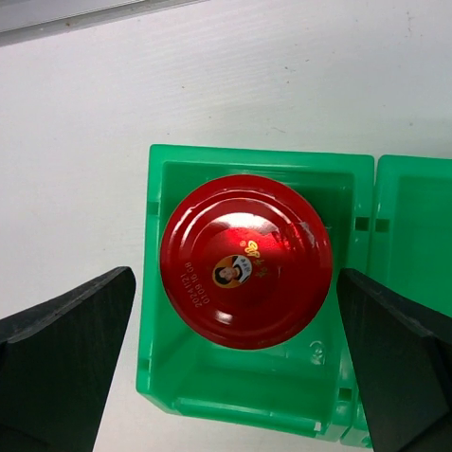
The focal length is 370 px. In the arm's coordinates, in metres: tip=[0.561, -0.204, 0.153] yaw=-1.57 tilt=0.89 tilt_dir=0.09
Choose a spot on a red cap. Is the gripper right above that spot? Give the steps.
Red cap: pixel (247, 261)
Going straight down, the gripper lands at: (235, 275)
Gap right in the picture: about 0.007 m
Gap up in the picture: about 0.007 m
Picture right, in the arm's axes = (cos(yaw), sin(yaw)) = (cos(-1.57), sin(-1.57)) = (0.001, -1.000)
Picture up, in the arm's axes = (-sin(yaw), cos(yaw)) = (1.000, 0.001)
Move = gap right * picture right + gap up * picture up = 0.007 * (0.001, -1.000) + 0.007 * (1.000, 0.001) = (0.007, -0.007) m
Target = tip + move = (0.561, -0.204) + (0.007, -0.007) = (0.568, -0.211) m
Distance to move = sqrt(0.007^2 + (-0.007)^2) = 0.010 m
Lined up (within 0.02 m)? 0.010 < 0.02, so yes
